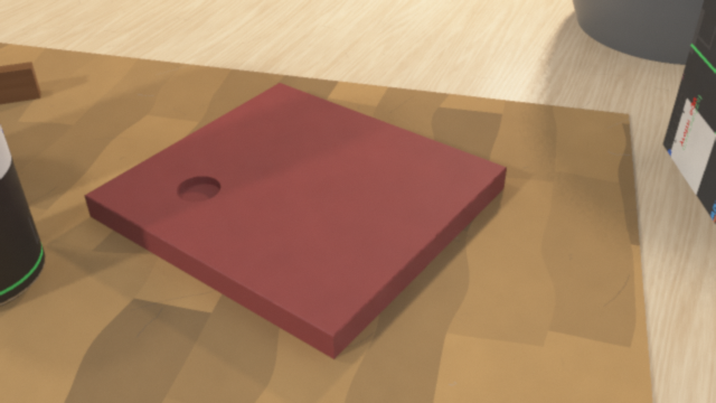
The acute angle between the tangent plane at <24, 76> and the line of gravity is 0 deg.
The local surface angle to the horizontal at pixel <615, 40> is 68 deg.
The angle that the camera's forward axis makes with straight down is 53 deg.
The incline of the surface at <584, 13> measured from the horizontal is 69 deg.
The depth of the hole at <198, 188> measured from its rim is 0.5 cm.
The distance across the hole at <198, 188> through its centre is 2.1 cm.
